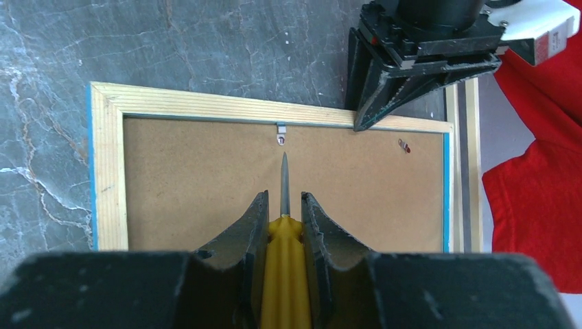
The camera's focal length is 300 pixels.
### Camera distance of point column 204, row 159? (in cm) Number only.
20.1

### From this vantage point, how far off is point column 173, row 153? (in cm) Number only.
18.8

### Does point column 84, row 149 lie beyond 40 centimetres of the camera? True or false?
False

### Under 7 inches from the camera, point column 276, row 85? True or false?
False

